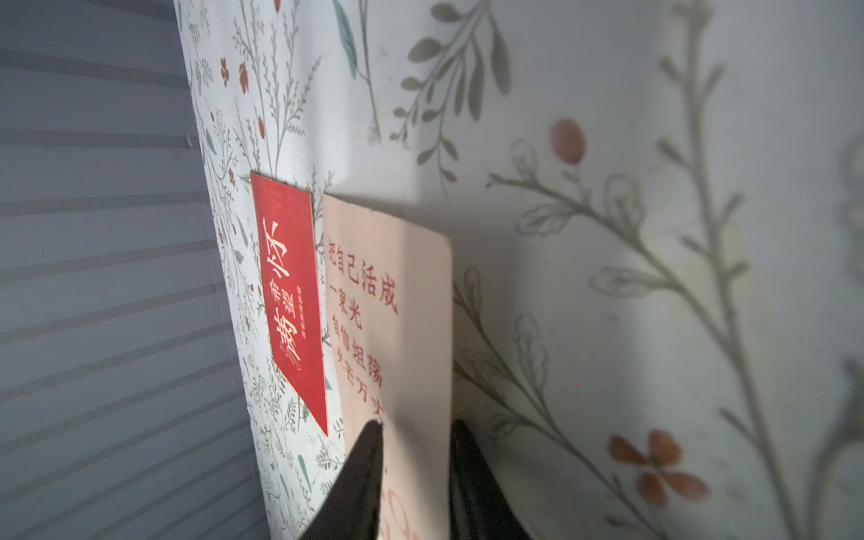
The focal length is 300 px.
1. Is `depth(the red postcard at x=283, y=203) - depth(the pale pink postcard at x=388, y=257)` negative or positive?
positive
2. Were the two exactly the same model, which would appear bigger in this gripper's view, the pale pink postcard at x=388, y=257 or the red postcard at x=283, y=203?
the pale pink postcard
